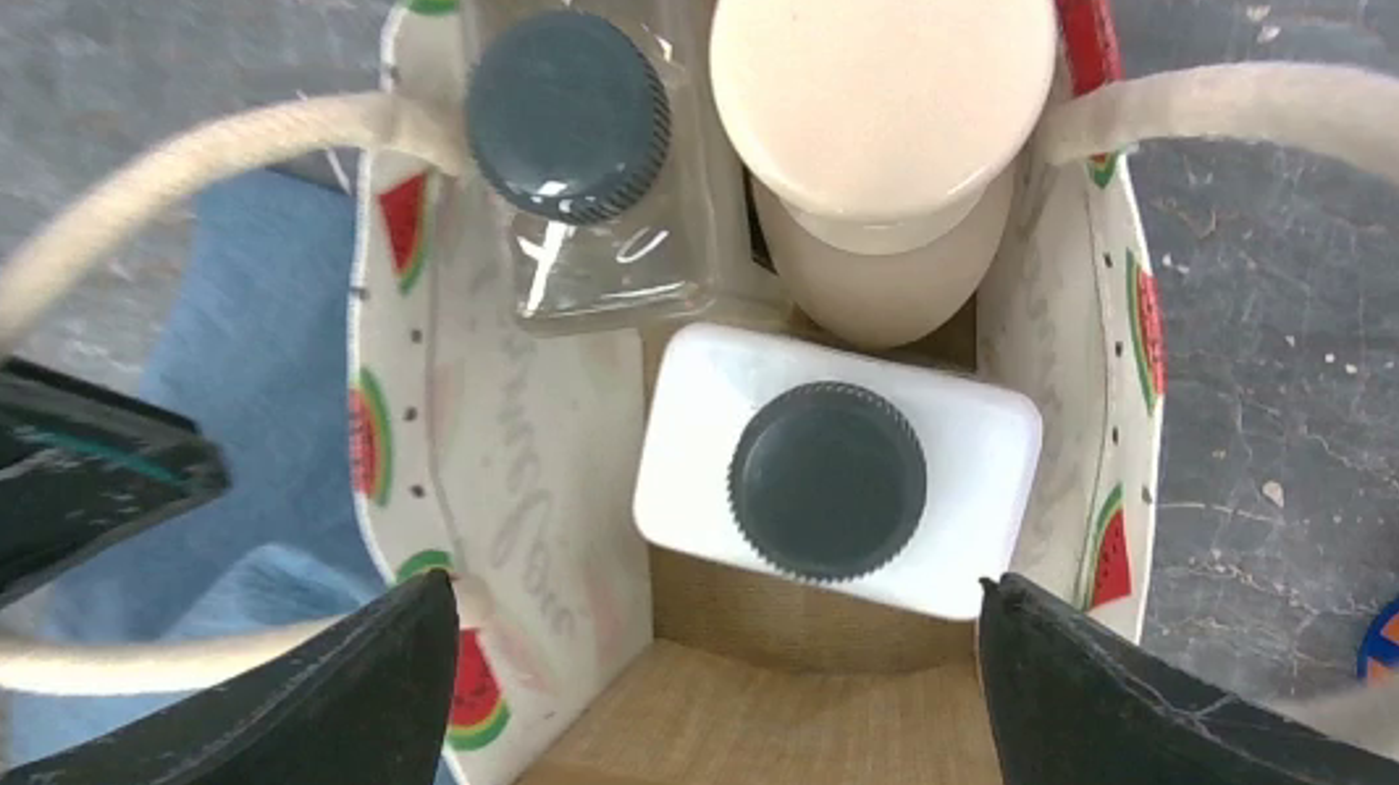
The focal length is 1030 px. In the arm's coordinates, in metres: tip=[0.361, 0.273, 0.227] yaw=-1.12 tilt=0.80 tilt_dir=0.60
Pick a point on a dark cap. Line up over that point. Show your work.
Dark cap: pixel (825, 476)
Where the gripper would land: (745, 565)
Error right in the image ≈ 0.015 m
Error up in the image ≈ 0.016 m
Image right, in the arm's axes = (cos(yaw), sin(yaw)) = (cos(-1.12), sin(-1.12)) = (0.436, -0.900)
Image up, in the arm's axes = (-sin(yaw), cos(yaw)) = (0.900, 0.436)
Move = error right * image right + error up * image up = 0.015 * (0.436, -0.900) + 0.016 * (0.900, 0.436) = (0.021, -0.007) m
New position = tip + move = (0.361, 0.273) + (0.021, -0.007) = (0.382, 0.266) m
Length of the move = sqrt(0.021^2 + (-0.007)^2) = 0.022 m
Lined up already (within 0.02 m)? 0.022 >= 0.02, so no
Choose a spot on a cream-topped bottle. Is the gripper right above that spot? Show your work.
Cream-topped bottle: pixel (885, 59)
Where the gripper would land: (745, 565)
Error right in the image ≈ 0.024 m
Error up in the image ≈ 0.077 m
Image right, in the arm's axes = (cos(yaw), sin(yaw)) = (cos(-1.12), sin(-1.12)) = (0.436, -0.900)
Image up, in the arm's axes = (-sin(yaw), cos(yaw)) = (0.900, 0.436)
Move = error right * image right + error up * image up = 0.024 * (0.436, -0.900) + 0.077 * (0.900, 0.436) = (0.080, 0.012) m
New position = tip + move = (0.361, 0.273) + (0.080, 0.012) = (0.441, 0.285) m
Length of the move = sqrt(0.080^2 + 0.012^2) = 0.081 m
Lined up (within 0.02 m)? 0.081 >= 0.02, so no
